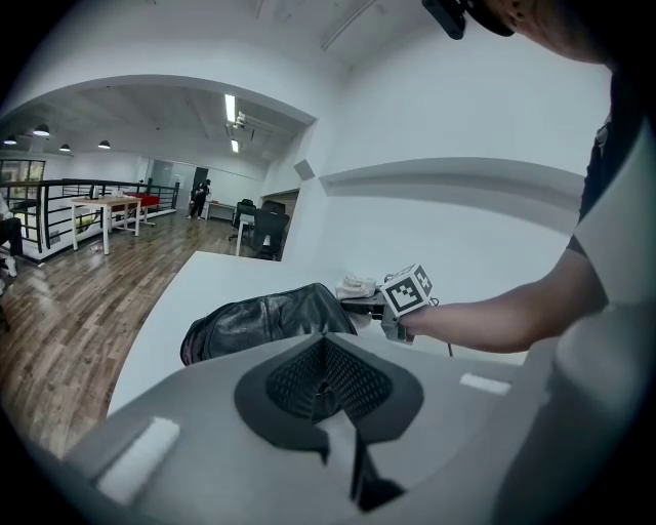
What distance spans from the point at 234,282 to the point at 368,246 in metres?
0.844

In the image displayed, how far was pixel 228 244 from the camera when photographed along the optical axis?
3226mm

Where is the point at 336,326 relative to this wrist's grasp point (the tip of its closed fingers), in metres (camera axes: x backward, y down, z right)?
(-0.146, 0.064, 0.017)

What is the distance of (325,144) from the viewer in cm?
139.8

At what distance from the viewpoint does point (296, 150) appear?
8.676 feet

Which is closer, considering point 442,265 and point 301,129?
point 442,265

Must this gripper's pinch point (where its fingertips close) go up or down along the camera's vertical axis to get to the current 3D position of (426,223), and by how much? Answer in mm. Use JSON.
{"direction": "up", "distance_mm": 243}

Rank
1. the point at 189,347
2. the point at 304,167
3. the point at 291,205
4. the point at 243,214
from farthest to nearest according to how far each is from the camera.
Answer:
1. the point at 243,214
2. the point at 291,205
3. the point at 304,167
4. the point at 189,347

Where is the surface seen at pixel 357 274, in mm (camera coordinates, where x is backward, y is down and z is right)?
(-1100, 108, 251)

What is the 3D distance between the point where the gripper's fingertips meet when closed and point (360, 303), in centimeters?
23.2

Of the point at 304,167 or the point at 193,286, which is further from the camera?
the point at 304,167

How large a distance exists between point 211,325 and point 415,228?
0.942 meters

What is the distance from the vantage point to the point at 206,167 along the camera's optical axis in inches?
167.06

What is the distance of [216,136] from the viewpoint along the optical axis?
3916 mm

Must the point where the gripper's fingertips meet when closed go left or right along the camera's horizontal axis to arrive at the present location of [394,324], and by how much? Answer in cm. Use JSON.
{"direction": "right", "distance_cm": 13.0}

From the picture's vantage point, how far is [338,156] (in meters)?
1.214

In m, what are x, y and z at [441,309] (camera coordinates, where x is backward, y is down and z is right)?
(-0.236, 0.092, 0.218)

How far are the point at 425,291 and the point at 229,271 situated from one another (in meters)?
0.674

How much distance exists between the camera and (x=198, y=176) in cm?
421.2

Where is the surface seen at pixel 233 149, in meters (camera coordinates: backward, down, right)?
(-4.279, -3.841, -3.105)

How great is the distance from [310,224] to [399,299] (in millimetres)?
1450

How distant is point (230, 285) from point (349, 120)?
1647 millimetres

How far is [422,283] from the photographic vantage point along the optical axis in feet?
0.812

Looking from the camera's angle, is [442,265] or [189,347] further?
[442,265]

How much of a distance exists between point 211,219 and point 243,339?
643.3 centimetres

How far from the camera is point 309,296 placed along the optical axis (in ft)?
1.166

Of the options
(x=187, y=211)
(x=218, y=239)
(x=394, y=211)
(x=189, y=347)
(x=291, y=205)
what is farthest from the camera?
(x=187, y=211)
